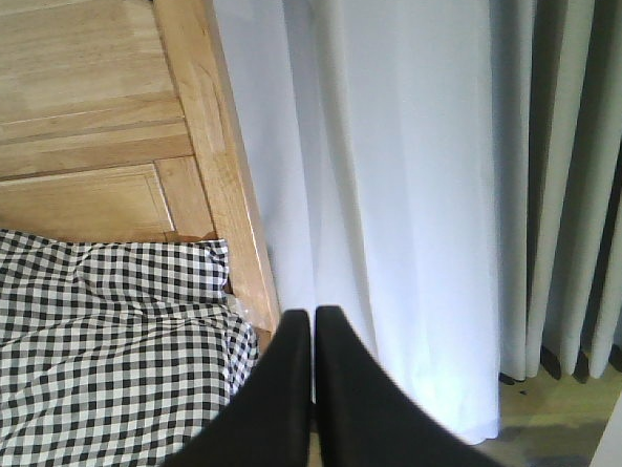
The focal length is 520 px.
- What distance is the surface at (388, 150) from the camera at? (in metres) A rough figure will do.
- 0.84 metres
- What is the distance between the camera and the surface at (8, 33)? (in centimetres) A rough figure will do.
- 69 centimetres
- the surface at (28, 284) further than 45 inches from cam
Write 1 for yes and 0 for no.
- 0
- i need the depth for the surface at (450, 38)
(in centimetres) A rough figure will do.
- 77 centimetres
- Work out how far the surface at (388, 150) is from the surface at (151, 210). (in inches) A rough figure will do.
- 15 inches
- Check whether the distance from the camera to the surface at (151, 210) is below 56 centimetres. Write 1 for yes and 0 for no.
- 0
